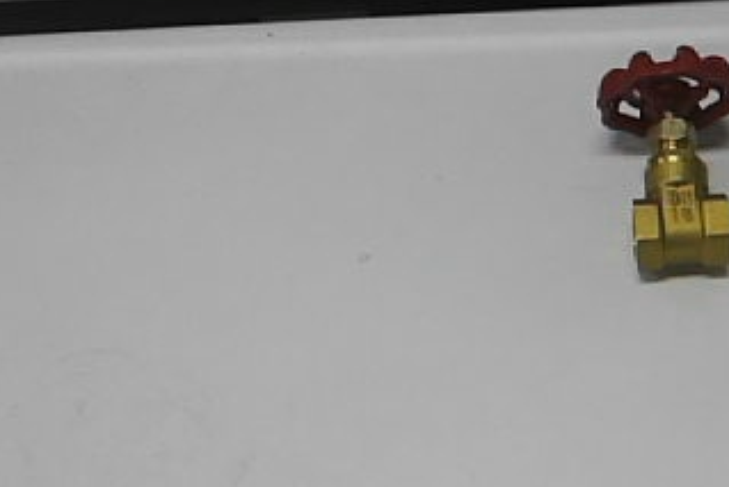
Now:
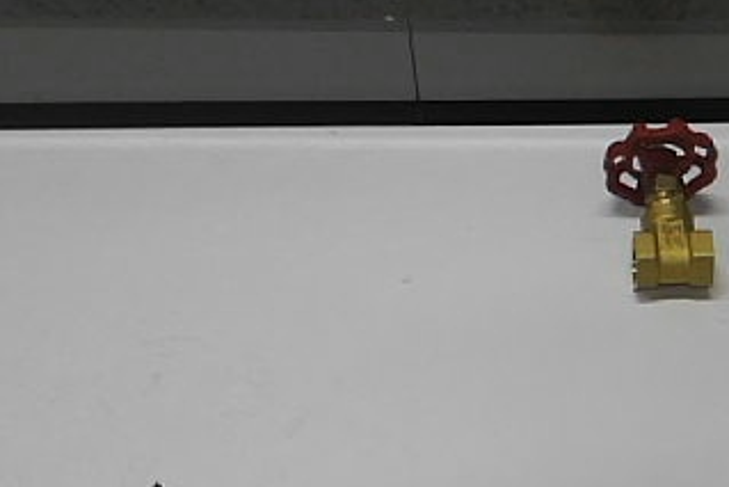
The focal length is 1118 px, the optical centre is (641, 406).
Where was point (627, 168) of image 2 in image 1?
[626, 98]
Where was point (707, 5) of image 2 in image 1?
out of view
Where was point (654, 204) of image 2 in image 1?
[659, 160]
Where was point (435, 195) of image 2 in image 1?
[397, 125]
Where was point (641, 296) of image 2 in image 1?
[645, 276]
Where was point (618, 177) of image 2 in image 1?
[616, 108]
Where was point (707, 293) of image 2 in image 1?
[725, 271]
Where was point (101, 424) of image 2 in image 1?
[22, 471]
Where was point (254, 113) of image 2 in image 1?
[175, 5]
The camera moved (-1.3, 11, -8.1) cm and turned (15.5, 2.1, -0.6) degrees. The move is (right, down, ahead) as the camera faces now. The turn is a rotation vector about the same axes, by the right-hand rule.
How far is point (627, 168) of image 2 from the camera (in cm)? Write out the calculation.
Match in image 1: (626, 98)
Lens distortion: small
Without the rotation = (626, 98) rotated by (-15.5, -2.1, 0.6) degrees = (588, 407)
Parallax in y = 407 - 168 = 239 px
Pixels from centre = 407 - 406 = 1 px
Depth = (focal length × move down - pixels from centre × move ahead) / parallax = (1118 × 11 - 1 × (-8.1)) / 239 = (12298 - (-8.1)) / 239 = 12306.1 / 239 = 51.5 cm
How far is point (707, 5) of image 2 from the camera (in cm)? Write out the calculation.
Match in image 1: out of view, so can't triangulate
Estimated depth ≈ 52.7 cm
